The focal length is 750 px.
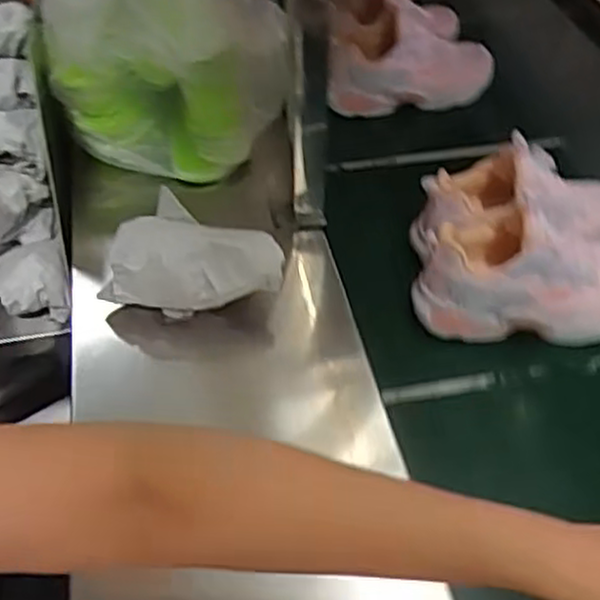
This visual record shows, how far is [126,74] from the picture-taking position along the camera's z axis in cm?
73.1

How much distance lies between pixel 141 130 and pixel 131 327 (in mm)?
247

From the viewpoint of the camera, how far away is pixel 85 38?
2.286 ft

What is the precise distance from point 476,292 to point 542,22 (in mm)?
764

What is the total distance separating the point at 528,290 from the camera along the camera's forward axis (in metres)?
0.635

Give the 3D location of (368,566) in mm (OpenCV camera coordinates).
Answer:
(36, 141, 402)

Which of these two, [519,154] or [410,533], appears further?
[519,154]

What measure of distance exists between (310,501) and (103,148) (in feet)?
1.671

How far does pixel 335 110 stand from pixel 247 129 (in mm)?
223

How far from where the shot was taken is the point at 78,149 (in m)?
0.786

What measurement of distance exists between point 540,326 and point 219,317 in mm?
278

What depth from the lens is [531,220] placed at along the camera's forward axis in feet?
2.020

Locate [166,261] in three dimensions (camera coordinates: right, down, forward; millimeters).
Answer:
(-110, -32, 612)

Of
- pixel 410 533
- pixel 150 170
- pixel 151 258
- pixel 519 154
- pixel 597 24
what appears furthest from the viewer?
pixel 597 24

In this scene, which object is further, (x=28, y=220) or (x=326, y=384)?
(x=326, y=384)

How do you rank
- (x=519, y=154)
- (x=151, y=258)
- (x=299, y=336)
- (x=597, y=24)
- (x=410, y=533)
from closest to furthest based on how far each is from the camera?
(x=410, y=533)
(x=151, y=258)
(x=519, y=154)
(x=299, y=336)
(x=597, y=24)

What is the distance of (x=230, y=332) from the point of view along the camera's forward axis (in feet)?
2.199

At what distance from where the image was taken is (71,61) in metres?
0.696

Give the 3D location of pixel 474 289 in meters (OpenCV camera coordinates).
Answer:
(0.147, -0.009, 0.637)

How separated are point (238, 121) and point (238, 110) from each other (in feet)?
0.052

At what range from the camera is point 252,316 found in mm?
661

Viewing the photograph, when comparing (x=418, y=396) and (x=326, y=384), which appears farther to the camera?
(x=326, y=384)

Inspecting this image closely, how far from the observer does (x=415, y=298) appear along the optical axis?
2.222 feet
